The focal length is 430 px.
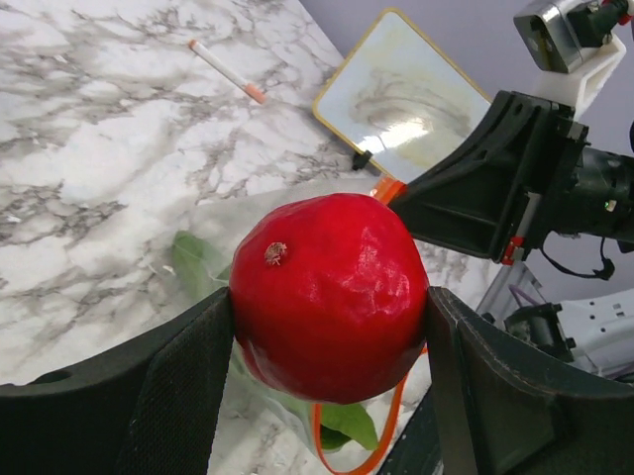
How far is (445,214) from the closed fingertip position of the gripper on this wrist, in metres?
0.149

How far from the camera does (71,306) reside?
1.215 ft

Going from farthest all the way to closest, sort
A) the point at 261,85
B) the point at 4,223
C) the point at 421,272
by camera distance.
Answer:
the point at 261,85 → the point at 4,223 → the point at 421,272

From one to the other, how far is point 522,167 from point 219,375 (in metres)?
0.206

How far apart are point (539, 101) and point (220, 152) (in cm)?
39.6

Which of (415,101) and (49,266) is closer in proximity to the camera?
(49,266)

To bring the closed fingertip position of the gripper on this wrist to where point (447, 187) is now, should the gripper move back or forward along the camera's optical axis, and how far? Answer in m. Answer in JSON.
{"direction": "forward", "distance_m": 0.115}

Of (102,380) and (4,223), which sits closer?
(102,380)

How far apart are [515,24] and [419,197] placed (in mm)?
120

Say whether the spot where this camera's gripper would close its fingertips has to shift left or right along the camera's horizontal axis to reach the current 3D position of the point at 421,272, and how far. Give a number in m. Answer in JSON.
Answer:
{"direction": "right", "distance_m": 0.029}

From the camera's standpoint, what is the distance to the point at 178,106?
543 mm

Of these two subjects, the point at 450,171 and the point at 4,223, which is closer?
the point at 450,171

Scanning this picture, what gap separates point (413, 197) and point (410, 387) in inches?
13.56

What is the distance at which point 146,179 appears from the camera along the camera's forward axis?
468 millimetres

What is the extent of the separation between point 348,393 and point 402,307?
31mm

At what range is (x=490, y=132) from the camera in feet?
0.862

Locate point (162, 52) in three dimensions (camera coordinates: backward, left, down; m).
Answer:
(-0.573, 0.198, -0.239)

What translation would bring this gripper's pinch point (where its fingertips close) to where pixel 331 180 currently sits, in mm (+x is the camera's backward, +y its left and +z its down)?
(-487, -18, -104)

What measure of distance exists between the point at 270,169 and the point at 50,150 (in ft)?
0.808

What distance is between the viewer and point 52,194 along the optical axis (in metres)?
0.407

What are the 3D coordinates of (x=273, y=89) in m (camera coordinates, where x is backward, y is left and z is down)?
(-0.669, 0.065, -0.228)

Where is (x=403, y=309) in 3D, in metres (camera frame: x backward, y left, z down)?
(-0.126, -0.026, 0.021)

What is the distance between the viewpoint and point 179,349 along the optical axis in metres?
0.097

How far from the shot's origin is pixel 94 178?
0.437 metres

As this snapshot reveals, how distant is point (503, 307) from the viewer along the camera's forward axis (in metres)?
0.734

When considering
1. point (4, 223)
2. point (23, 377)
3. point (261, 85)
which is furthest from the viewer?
point (261, 85)

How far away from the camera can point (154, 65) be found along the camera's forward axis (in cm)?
55.3
